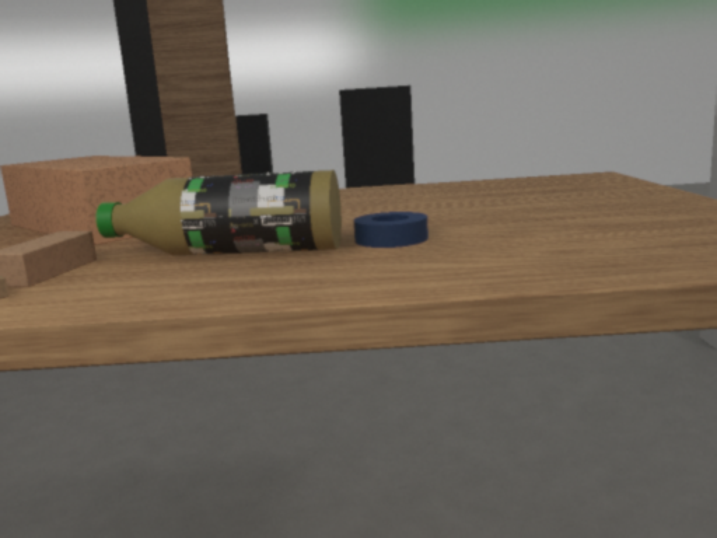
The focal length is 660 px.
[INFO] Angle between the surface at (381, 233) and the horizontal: 90 degrees
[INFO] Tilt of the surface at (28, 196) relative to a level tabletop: 90 degrees
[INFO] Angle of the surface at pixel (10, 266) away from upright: 0 degrees
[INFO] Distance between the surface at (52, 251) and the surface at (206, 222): 11.8cm
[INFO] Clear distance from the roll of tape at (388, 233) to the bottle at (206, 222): 1.1cm
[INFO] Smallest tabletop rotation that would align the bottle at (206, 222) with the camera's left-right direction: 6 degrees
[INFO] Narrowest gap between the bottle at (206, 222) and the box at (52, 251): 0.8cm
